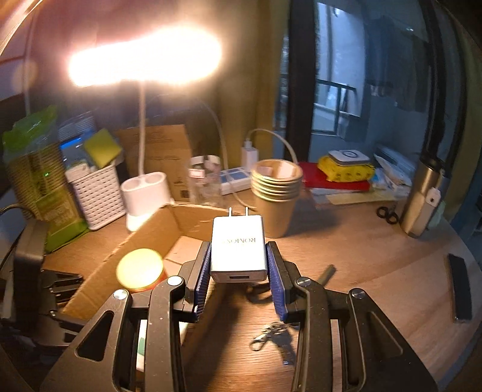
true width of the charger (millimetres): 34
